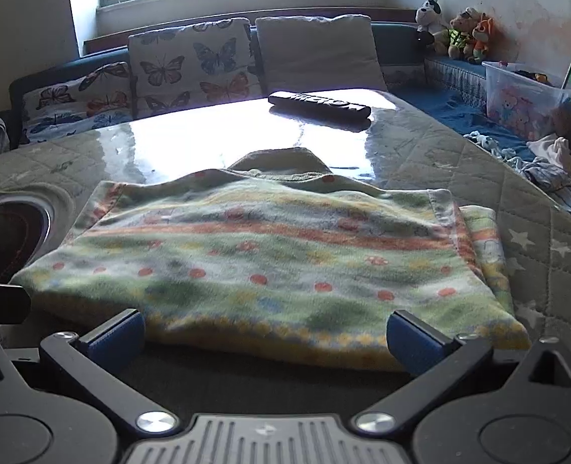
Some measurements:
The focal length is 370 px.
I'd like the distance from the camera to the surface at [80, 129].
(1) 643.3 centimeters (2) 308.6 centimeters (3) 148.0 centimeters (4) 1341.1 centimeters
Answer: 3
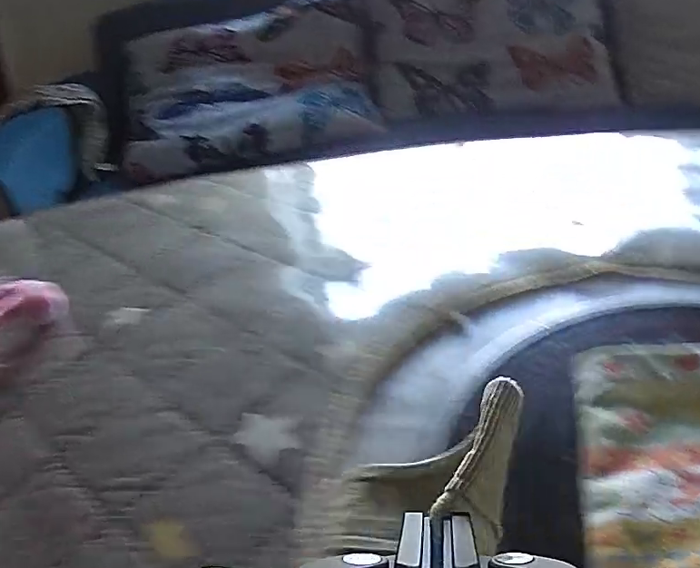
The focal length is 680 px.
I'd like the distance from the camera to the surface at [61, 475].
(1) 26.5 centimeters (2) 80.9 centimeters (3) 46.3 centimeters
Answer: 1
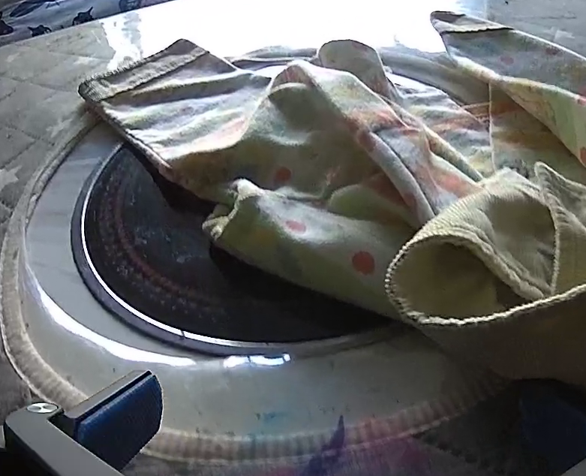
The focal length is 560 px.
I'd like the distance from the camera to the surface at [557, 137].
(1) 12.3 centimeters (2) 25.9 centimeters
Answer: 2
